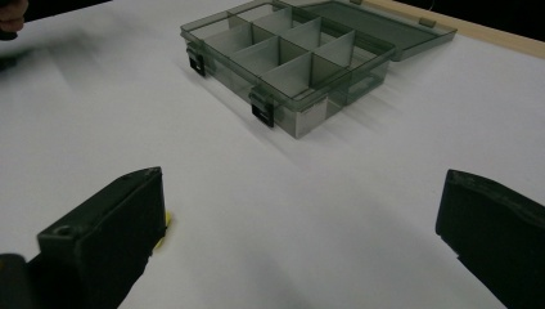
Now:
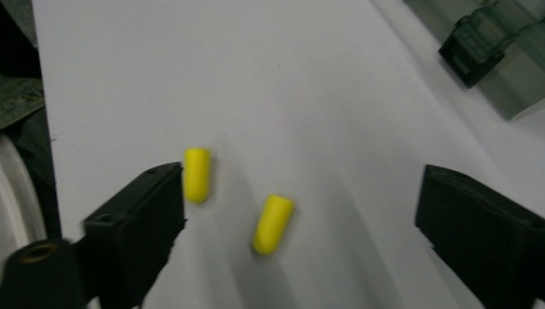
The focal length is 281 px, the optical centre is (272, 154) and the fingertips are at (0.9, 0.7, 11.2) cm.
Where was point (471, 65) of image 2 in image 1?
[264, 114]
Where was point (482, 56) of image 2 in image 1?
[264, 108]
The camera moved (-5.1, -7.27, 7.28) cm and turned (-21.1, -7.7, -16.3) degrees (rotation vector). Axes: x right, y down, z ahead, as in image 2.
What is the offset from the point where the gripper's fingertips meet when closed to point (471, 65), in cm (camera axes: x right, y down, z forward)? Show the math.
Same point in image 1: (264, 114)
Lens distortion: small
Corrected for the turn = (264, 114) rotated by (21.1, 7.7, 16.3) degrees = (333, 3)
Parallax in x = 333 − 471 = -138 px
Pixels from centre = 333 − 272 = 61 px
Depth = (focal length × move right − pixels from centre × move ahead) ÷ parallax = (281 × (-5.1) − 61 × 7.28) ÷ (-138) = (-1433.1 − 444.08) ÷ (-138) = -1877.18 ÷ (-138) = 13.6 cm
Right of the camera ≈ 9.8 cm
Down from the camera ≈ -4.4 cm
Offset = (right, down, depth) − fingertips = (9.8, -4.4, 13.6) − (0.9, 0.7, 11.2) = (8.9, -5.1, 2.4) cm
Between the fingers? no
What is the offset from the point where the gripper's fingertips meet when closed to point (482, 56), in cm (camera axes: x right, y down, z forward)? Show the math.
Same point in image 1: (264, 108)
Lens distortion: small
Corrected for the turn = (264, 108) rotated by (21.1, 7.7, 16.3) degrees = (335, -5)
Parallax in x = 335 − 482 = -147 px
Pixels from centre = 335 − 272 = 63 px
Depth = (focal length × move right − pixels from centre × move ahead) ÷ parallax = (281 × (-5.1) − 63 × 7.28) ÷ (-147) = (-1433.1 − 458.64) ÷ (-147) = -1891.74 ÷ (-147) = 12.9 cm
Right of the camera ≈ 9.8 cm
Down from the camera ≈ -4.6 cm
Offset = (right, down, depth) − fingertips = (9.8, -4.6, 12.9) − (0.9, 0.7, 11.2) = (8.9, -5.3, 1.7) cm
Between the fingers? no
